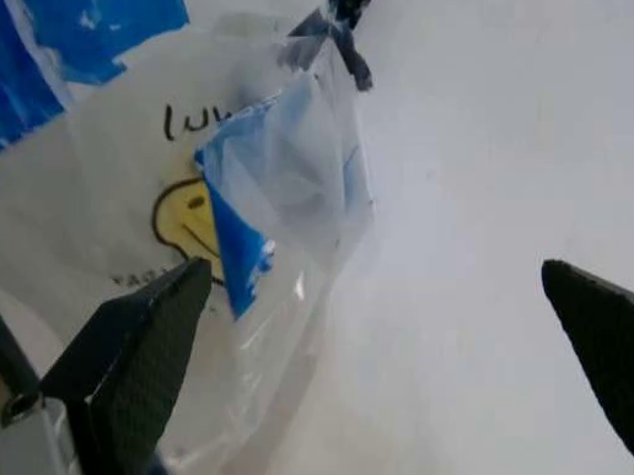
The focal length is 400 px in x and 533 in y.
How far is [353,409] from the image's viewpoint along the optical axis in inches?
16.25

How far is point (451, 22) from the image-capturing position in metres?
0.368

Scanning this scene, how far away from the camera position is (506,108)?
35.2 centimetres

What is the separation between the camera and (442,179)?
374 millimetres

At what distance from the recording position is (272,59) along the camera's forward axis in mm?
415

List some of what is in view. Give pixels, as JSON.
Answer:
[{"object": "bag", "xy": [275, 198]}]

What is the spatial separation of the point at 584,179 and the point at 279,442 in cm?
36.3

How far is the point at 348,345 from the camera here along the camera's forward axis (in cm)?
41.2

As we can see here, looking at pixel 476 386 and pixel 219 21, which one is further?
pixel 219 21

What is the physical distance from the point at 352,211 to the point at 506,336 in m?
0.171

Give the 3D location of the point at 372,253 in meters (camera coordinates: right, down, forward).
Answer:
(0.056, 0.012, 0.398)

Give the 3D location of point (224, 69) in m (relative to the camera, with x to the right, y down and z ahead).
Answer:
(-0.101, -0.138, 0.447)

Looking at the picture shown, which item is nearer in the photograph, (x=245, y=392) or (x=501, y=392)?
(x=501, y=392)

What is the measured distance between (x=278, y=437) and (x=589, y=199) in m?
0.358

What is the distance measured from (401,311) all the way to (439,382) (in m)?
0.063

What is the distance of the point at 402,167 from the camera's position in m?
0.387

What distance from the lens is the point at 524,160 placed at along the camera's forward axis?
347 mm
